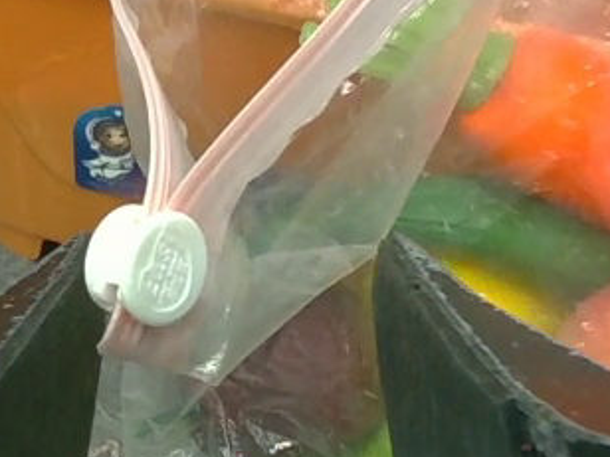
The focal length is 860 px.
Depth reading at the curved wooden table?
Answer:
Can't see any curved wooden table
Find the white slider. Give the pixel, then the depth in mm.
Answer:
(145, 264), 119 millimeters
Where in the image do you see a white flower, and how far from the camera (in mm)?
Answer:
Not in frame
